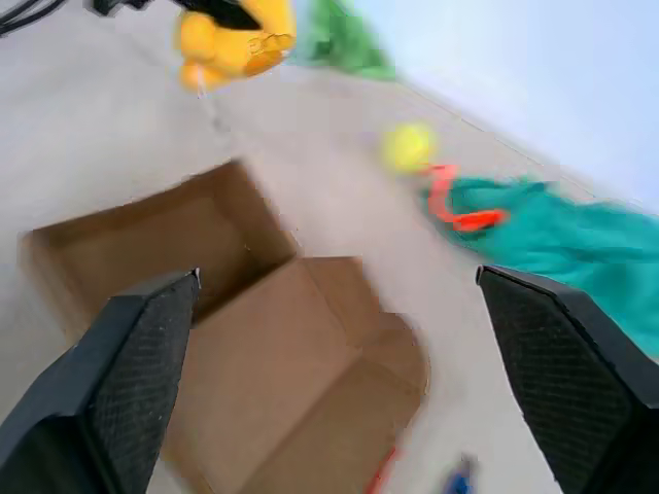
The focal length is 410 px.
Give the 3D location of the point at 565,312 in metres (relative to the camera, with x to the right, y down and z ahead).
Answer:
(0.042, 0.012, 0.070)

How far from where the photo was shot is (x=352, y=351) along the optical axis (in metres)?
0.31

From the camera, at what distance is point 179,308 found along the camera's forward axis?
0.09 metres

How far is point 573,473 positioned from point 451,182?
445 millimetres

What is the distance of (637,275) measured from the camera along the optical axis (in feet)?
1.32

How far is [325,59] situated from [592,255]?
0.53 m

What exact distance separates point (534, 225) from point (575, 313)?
0.40 metres

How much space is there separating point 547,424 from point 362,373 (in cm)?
23.2

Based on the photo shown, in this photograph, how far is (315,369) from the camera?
11.26 inches

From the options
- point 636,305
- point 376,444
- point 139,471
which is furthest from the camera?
point 636,305

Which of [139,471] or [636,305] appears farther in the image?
[636,305]

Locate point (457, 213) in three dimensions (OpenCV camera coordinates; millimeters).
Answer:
(152, -37, 458)

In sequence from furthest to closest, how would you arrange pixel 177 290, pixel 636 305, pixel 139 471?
pixel 636 305
pixel 177 290
pixel 139 471

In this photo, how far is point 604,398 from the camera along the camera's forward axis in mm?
60

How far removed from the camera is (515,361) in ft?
0.28

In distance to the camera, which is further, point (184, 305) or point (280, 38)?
point (280, 38)

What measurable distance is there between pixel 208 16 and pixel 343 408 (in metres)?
0.27

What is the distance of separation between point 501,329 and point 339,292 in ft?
0.69

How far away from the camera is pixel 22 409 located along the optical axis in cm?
5.5

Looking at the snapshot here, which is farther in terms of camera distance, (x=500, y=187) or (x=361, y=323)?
(x=500, y=187)

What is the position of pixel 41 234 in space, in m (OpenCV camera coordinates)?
(-0.163, -0.007, 0.233)

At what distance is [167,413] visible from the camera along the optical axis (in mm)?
81

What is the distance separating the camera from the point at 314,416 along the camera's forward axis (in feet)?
0.89
